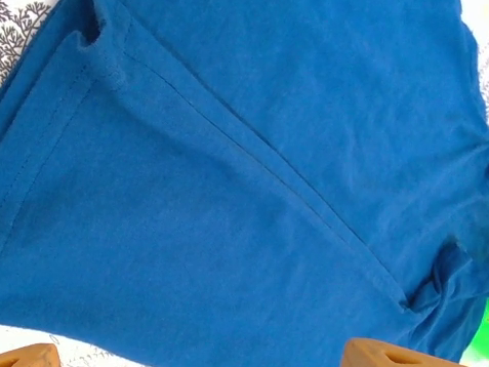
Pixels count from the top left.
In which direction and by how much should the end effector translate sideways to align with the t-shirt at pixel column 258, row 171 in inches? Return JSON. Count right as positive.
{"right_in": 1.3}

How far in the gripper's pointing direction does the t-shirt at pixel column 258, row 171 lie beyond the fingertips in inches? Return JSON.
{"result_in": 5.2}

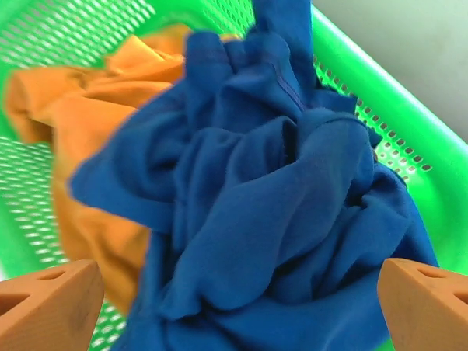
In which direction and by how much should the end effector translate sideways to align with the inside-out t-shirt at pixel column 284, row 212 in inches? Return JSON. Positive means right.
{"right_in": 0.7}

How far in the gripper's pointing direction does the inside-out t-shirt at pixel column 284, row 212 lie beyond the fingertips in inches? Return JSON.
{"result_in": 1.4}

